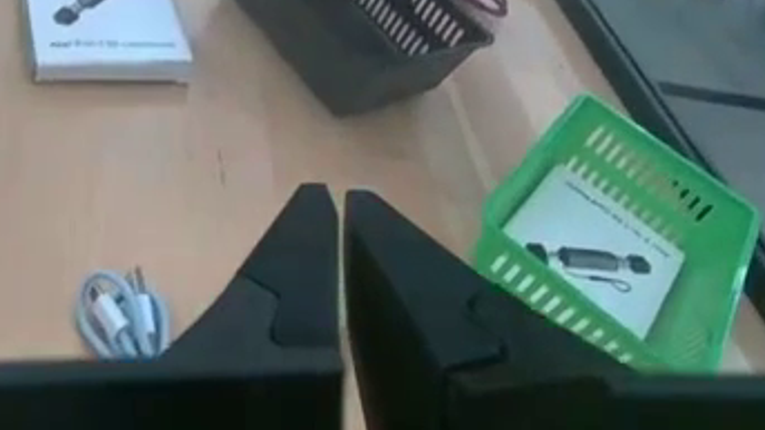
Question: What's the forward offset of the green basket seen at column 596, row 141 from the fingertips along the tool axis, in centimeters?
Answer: 30.0 cm

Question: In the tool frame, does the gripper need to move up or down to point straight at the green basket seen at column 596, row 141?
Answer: Down

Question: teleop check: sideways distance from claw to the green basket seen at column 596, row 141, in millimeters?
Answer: Right: 177 mm

